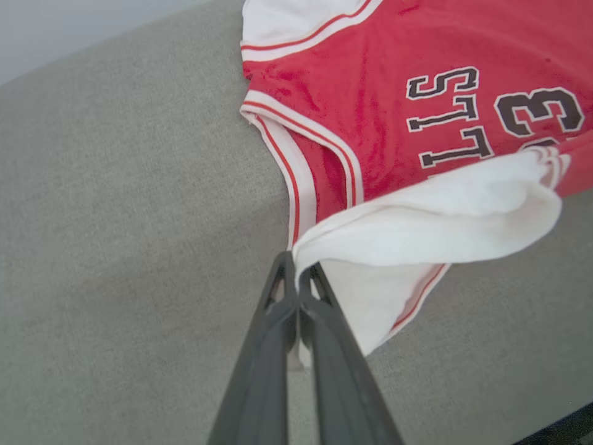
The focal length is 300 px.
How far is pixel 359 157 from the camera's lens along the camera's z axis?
9.88 inches

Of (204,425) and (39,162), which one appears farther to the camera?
(39,162)

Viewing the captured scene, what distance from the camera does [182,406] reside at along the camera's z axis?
0.217m

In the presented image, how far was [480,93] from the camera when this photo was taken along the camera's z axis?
26.8 centimetres

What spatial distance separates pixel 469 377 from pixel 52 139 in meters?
0.428

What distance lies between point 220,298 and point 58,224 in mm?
162

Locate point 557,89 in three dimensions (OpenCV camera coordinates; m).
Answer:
(0.237, -0.121, 0.266)

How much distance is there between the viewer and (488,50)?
0.278 m

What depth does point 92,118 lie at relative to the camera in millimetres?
294

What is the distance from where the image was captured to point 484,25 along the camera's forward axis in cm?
28.6

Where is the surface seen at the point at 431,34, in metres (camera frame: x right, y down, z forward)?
(0.127, -0.177, 0.285)

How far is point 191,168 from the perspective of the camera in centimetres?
26.5

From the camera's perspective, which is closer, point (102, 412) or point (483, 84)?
point (102, 412)

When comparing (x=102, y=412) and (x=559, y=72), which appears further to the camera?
(x=559, y=72)

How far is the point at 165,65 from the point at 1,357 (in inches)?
11.88

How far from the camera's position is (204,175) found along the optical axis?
263 millimetres

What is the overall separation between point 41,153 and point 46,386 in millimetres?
211
